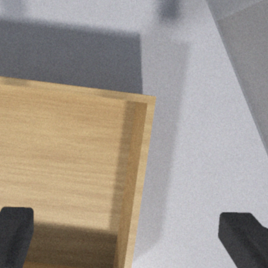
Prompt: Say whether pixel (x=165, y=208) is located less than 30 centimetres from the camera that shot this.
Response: yep

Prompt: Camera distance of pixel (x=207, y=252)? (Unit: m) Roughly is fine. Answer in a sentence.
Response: The distance between the lens and pixel (x=207, y=252) is 0.23 metres.

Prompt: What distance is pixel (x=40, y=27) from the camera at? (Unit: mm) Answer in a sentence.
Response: The range from the camera to pixel (x=40, y=27) is 205 millimetres.

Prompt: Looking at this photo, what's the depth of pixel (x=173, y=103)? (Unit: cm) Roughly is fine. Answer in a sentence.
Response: From the lens, pixel (x=173, y=103) is about 22 centimetres away.

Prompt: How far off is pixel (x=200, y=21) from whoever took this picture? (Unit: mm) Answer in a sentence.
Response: From the lens, pixel (x=200, y=21) is about 214 millimetres away.

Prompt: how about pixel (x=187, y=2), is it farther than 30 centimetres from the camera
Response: nope

